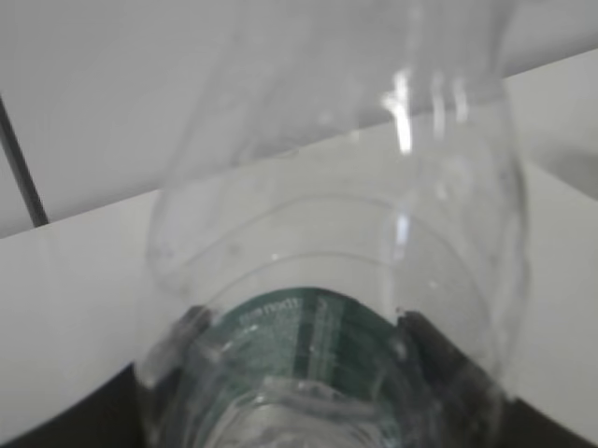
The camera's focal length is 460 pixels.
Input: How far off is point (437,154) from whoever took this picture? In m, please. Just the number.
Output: 0.413
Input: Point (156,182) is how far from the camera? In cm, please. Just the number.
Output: 36.5
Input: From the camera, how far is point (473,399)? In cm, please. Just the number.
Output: 8.1
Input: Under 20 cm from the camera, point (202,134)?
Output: No
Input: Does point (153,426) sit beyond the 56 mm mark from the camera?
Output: Yes
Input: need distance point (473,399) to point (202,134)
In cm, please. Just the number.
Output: 32.8
